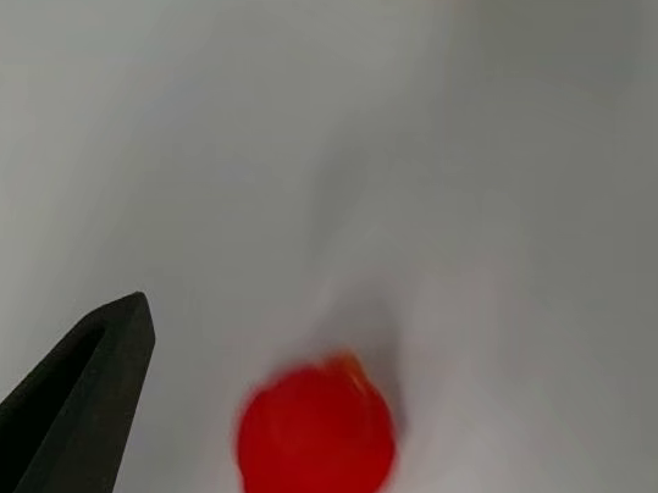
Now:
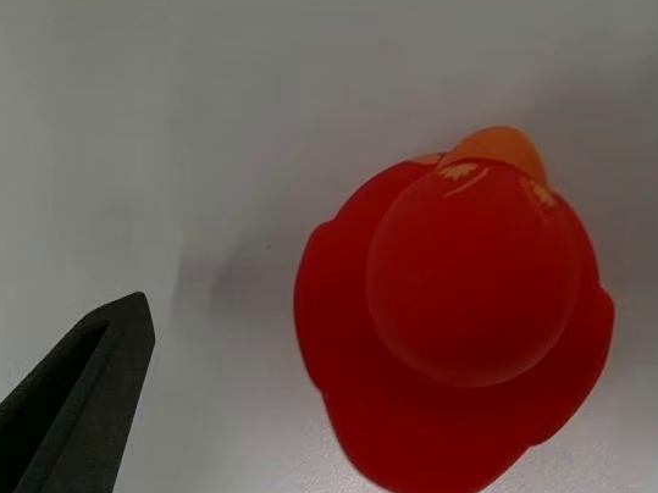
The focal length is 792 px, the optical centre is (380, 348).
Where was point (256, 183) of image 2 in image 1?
[202, 411]
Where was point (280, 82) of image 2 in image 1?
[228, 358]
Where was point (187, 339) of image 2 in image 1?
out of view
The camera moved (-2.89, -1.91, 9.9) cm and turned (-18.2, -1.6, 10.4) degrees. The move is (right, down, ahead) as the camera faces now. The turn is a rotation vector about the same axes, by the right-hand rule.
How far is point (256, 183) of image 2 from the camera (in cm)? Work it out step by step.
Same point in image 1: (202, 411)
Lens distortion: small
Corrected for the turn = (202, 411) rotated by (18.2, 1.6, -10.4) degrees = (213, 188)
Disparity in x = 213 − 256 = -43 px
Pixels from centre = 213 − 380 = -167 px
Depth = (focal length × move right − pixels from centre × move ahead) / disparity = (792 × (-2.89) − (-167) × 9.9) / (-43) = (-2288.88 − (-1653.3)) / (-43) = -635.58 / (-43) = 14.8 cm
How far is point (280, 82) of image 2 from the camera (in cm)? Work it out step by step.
Same point in image 1: (228, 358)
Lens distortion: small
Corrected for the turn = (228, 358) rotated by (18.2, 1.6, -10.4) degrees = (226, 128)
Disparity in x = 226 − 280 = -54 px
Pixels from centre = 226 − 380 = -154 px
Depth = (focal length × move right − pixels from centre × move ahead) / disparity = (792 × (-2.89) − (-154) × 9.9) / (-54) = (-2288.88 − (-1524.6)) / (-54) = -764.28 / (-54) = 14.2 cm
